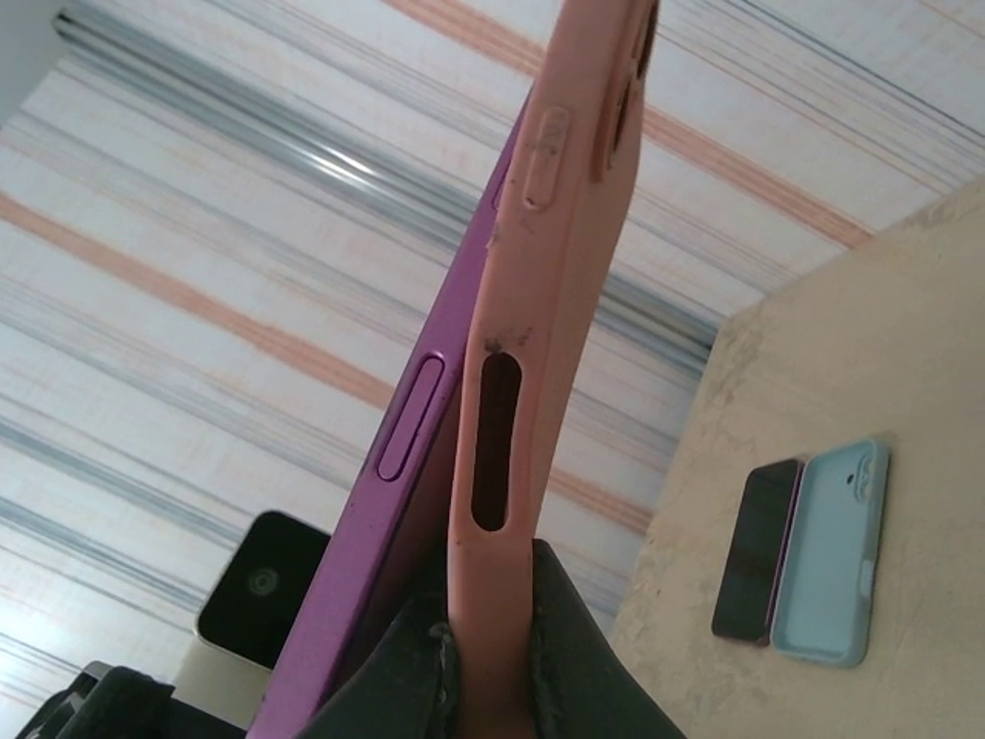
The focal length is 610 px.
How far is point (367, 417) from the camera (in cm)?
74.5
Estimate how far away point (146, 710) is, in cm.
14.9
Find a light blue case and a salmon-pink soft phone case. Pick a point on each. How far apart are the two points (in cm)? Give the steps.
Light blue case: at (828, 570), depth ≈ 39.9 cm
Salmon-pink soft phone case: at (576, 157), depth ≈ 8.5 cm
Offset in the image plane ≈ 27.0 cm
Depth offset = 39.9 − 8.5 = 31.4 cm
Distance = √(offset in the image plane² + depth offset²) = √(27.0² + 31.4²) = 41.4 cm
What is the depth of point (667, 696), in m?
0.515
